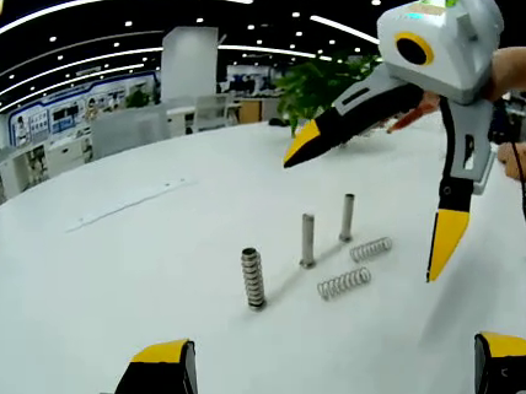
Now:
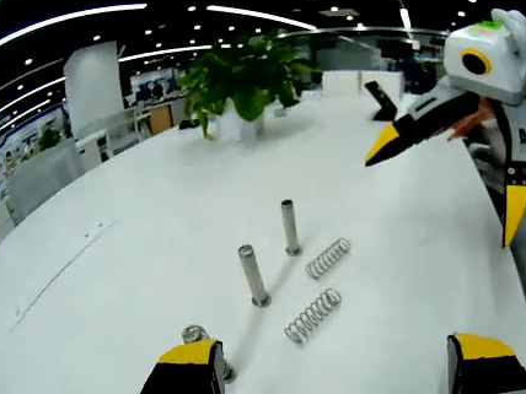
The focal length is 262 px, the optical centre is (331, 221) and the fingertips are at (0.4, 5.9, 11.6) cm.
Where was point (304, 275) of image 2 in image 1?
[347, 256]
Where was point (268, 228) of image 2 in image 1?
[328, 212]
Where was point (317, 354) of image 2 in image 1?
[339, 312]
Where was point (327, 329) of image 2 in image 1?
[352, 297]
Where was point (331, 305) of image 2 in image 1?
[361, 281]
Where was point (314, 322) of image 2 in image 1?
[343, 288]
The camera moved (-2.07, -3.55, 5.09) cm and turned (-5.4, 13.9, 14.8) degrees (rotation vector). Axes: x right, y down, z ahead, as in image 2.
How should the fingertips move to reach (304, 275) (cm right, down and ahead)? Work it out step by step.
In image 1: (347, 256)
Lens distortion: small
Corrected for the turn = (347, 256) rotated by (5.4, -13.9, -14.8) degrees = (289, 234)
Disparity in y = 234 - 275 = -41 px
Pixels from centre = 234 - 221 = 13 px
Depth = (focal length * move down - pixels from centre * move ahead) / disparity = (262 * (-3.55) - 13 * 5.09) / (-41) = (-930.1 - 66.17) / (-41) = -996.27 / (-41) = 24.3 cm
Right of the camera = (x - centre x) * depth / focal length = (304 - 331) * 24.3 / 262 = -2.5 cm
Down from the camera = (y - centre y) * depth / focal length = (275 - 221) * 24.3 / 262 = 5.0 cm
Offset = (right, down, depth) - fingertips = (-2.5, 5.0, 24.3) - (0.4, 5.9, 11.6) = (-2.9, -0.9, 12.7) cm
Is that point where the fingertips would close? no
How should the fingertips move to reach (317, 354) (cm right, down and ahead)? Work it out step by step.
In image 1: (339, 312)
Lens distortion: too large to triangulate
Estimated depth: about 17.2 cm
Right of the camera: about -1.0 cm
Down from the camera: about 9.6 cm
Offset = (right, down, depth) - fingertips = (-1.0, 9.6, 17.2) - (0.4, 5.9, 11.6) = (-1.4, 3.7, 5.6) cm
Is that point where the fingertips would close? no
